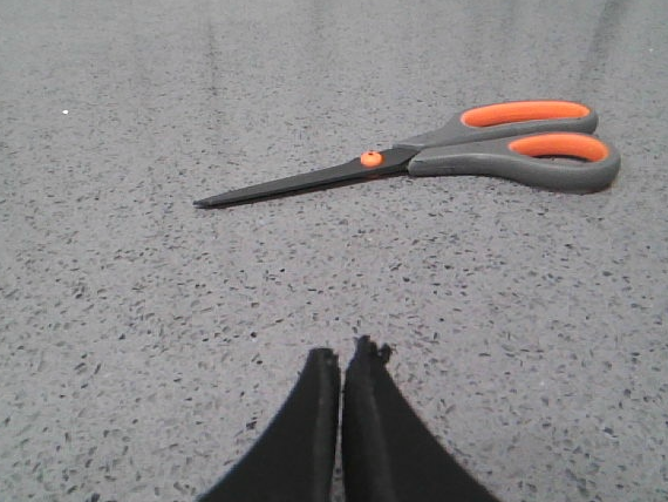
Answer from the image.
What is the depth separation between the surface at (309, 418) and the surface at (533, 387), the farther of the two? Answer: 8 centimeters
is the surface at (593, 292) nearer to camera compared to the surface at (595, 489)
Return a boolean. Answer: False
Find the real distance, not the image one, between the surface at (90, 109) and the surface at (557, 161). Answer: 25 centimeters
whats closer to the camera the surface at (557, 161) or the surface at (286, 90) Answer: The surface at (557, 161)
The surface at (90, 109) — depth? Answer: 32 centimeters
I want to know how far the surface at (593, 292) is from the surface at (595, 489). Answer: 7 centimeters
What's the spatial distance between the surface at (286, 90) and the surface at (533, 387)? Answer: 24 centimeters
